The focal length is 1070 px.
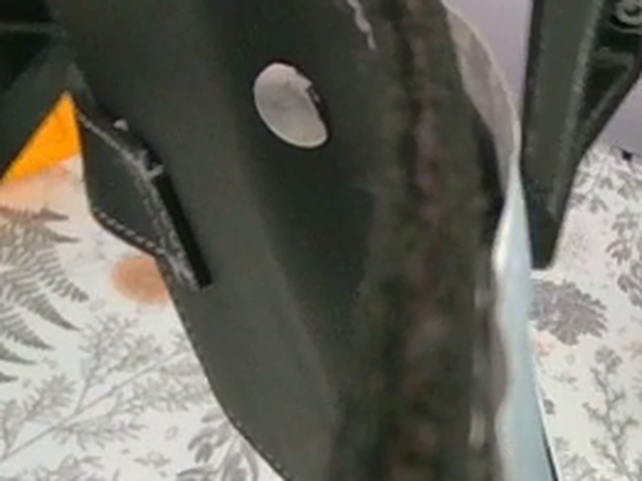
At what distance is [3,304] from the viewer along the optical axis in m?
0.569

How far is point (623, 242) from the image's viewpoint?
0.733 metres

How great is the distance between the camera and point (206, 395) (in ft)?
1.809

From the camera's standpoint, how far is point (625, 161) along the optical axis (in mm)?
824

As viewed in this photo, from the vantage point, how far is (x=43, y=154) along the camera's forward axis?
2.067 ft

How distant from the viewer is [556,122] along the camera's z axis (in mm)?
153

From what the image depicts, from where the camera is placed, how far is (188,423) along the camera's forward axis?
21.14 inches

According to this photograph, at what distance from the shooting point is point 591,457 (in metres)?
0.575
